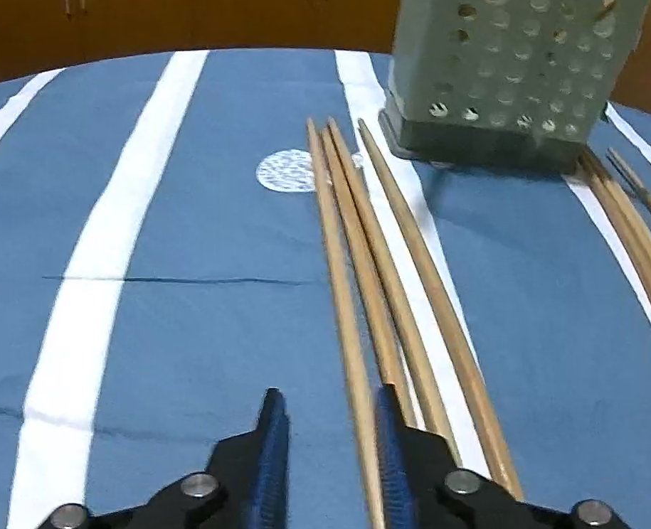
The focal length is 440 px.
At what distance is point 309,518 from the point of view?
0.108 metres

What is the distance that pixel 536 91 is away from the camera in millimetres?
208

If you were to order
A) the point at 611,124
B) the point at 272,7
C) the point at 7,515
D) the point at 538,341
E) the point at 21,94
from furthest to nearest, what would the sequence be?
the point at 272,7 > the point at 611,124 > the point at 21,94 > the point at 538,341 > the point at 7,515

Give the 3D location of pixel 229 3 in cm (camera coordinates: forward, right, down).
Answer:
(115.2, -29.3, -80.2)

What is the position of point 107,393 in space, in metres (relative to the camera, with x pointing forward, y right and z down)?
(0.128, -0.072, 0.042)

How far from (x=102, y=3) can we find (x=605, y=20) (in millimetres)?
1414

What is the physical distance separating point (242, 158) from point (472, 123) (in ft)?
0.412

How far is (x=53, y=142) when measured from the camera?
8.96 inches

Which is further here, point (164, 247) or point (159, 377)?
point (164, 247)

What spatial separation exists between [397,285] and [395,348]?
27 mm

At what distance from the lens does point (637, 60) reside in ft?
4.236

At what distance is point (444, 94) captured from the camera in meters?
0.210

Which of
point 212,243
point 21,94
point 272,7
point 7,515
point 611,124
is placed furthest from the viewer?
point 272,7

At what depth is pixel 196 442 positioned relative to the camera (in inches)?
4.77

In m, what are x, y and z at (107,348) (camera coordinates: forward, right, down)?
(0.140, -0.078, 0.029)

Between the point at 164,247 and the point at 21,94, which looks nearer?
the point at 164,247

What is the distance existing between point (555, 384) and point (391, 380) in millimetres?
65

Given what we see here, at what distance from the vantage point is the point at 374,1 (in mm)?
1191

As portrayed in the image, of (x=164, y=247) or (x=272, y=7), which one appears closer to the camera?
(x=164, y=247)

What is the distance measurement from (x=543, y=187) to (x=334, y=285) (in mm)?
153

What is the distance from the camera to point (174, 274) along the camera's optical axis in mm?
166

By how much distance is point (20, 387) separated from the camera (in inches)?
4.88

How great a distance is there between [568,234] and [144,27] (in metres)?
1.397
